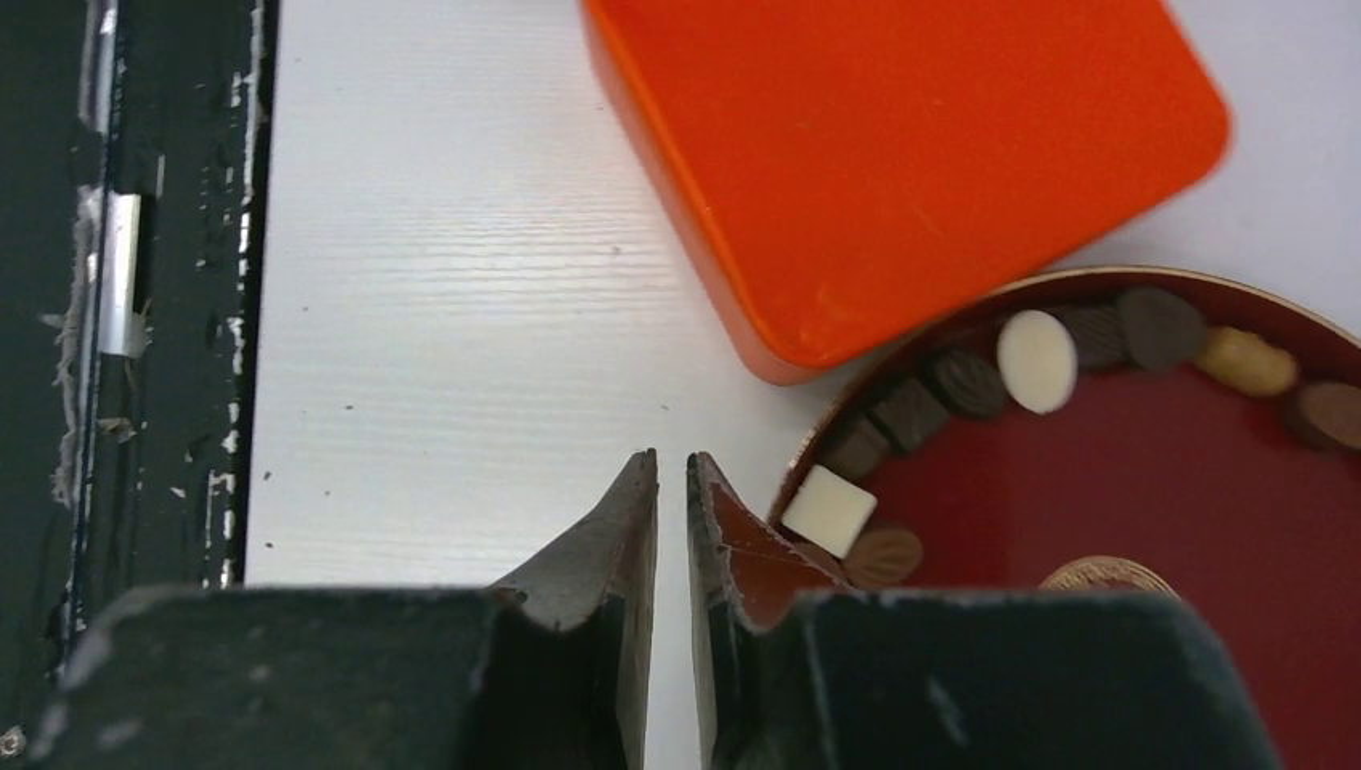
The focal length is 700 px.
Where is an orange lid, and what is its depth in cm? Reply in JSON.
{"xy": [894, 145], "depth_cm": 23.8}
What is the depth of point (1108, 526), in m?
0.284
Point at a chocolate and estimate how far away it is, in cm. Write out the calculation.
Location: (1159, 320)
Opposite edges: (1124, 336), (1203, 316)
Span in pixels = sqrt((1203 - 1124)^2 + (336 - 316)^2) = 81 px
True span ≈ 3.3 cm
Distance = focal length * true span / span in pixels = 700 * 3.3 / 81 = 28.5 cm
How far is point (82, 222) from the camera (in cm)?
29.2
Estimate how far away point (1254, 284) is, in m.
0.299
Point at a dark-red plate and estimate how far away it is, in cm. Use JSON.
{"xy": [1159, 480], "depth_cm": 28.6}
